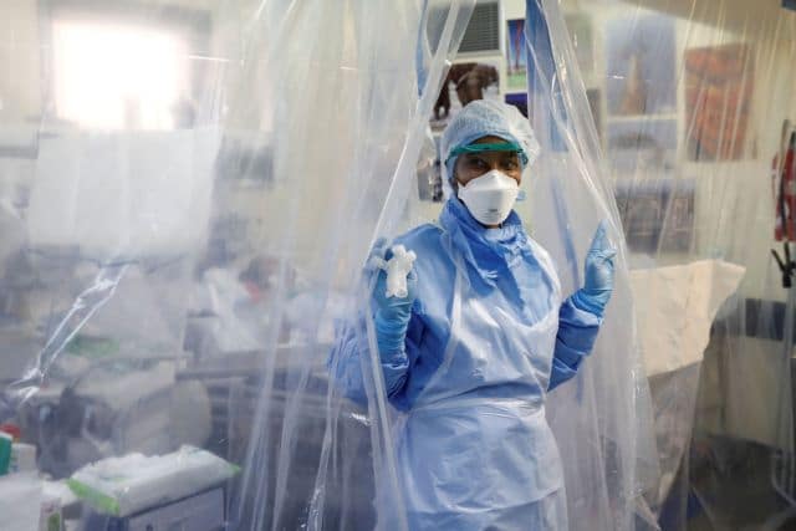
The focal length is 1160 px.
whether the blue latex glove at (391, 306) is farther from the viewer than the poster on wall at (718, 101)
Return a boolean. Answer: False
Give the depth of the white object in hand at (397, 270) relative to the camera. Use m. Answer in a sentence. Answer: The estimated depth of the white object in hand at (397, 270) from the camera is 2.34 meters.
Check whether the distance from the camera to the surface at (52, 174) is below 1 meter. Return a boolean. Answer: False
Distance, the white n95 face mask at (490, 197) to the blue latex glove at (391, 306) in m? Answer in a sentence. Answer: Taking depth into account, the white n95 face mask at (490, 197) and the blue latex glove at (391, 306) are 0.37 meters apart.
How far back from the lens is the blue surgical cap in m? Answer in a sentence. Answer: The blue surgical cap sits 2.56 meters from the camera.
delta depth the surface at (643, 457) vs the surface at (389, 141) in m? Answer in a sentence. Answer: With the surface at (389, 141) set to zero depth, the surface at (643, 457) sits at 0.40 meters.
